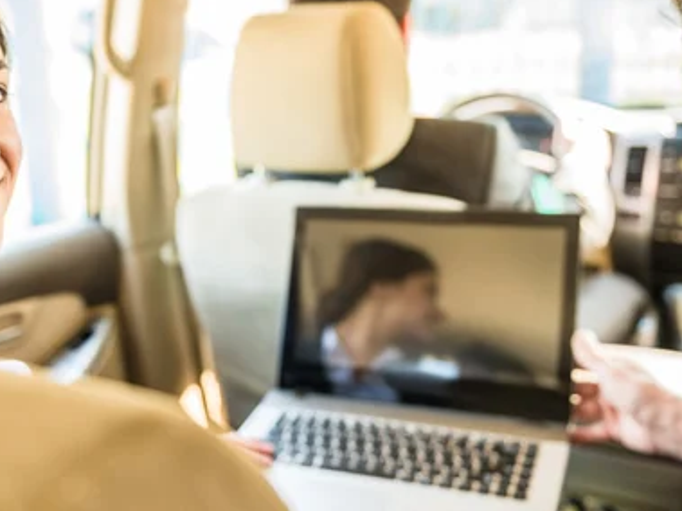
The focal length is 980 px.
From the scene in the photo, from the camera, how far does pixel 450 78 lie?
4507mm

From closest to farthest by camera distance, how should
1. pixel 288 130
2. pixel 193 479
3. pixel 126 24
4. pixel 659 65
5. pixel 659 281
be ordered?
pixel 193 479
pixel 288 130
pixel 126 24
pixel 659 281
pixel 659 65

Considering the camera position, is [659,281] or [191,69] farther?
[659,281]

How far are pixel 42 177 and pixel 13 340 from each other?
55 cm

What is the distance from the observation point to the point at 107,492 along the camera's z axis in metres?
0.34

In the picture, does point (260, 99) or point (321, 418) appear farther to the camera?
point (260, 99)

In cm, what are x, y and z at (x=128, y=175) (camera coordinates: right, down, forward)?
(-55, -21, 251)

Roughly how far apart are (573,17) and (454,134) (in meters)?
2.40

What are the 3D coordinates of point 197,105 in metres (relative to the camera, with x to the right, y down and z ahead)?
(-0.42, -0.44, 2.81)

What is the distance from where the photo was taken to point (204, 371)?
2.75 m

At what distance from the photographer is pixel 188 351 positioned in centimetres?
269

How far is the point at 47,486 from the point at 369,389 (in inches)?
51.8

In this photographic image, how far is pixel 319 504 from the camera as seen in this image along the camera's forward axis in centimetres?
135

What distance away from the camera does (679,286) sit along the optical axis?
134 inches

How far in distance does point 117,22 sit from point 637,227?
187 centimetres

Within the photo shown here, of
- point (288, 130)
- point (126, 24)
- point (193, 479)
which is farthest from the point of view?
point (126, 24)

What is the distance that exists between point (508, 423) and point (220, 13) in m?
1.71

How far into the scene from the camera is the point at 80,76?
254cm

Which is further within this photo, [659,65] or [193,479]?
[659,65]

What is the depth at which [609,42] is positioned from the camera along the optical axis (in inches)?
166

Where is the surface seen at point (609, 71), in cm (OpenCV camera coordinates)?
(111, -77, 416)

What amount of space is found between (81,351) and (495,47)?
8.98 feet

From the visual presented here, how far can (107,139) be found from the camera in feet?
8.31
